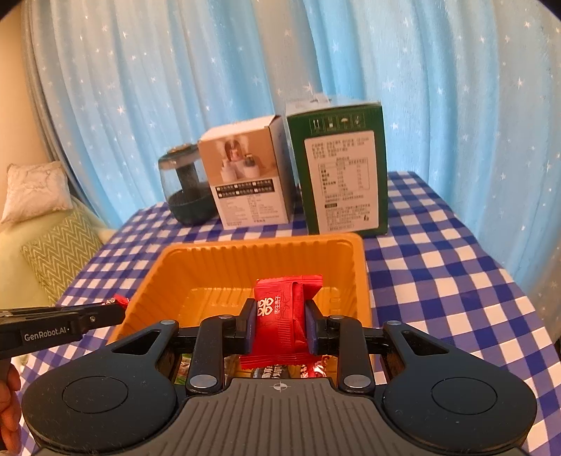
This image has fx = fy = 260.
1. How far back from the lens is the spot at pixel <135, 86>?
710 millimetres.
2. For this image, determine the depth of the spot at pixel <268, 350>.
124 millimetres.
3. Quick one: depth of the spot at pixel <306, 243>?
314 millimetres.
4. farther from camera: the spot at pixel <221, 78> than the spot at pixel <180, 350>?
Yes.
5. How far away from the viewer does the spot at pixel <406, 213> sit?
437 millimetres.
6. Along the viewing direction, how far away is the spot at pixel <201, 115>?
719 millimetres.
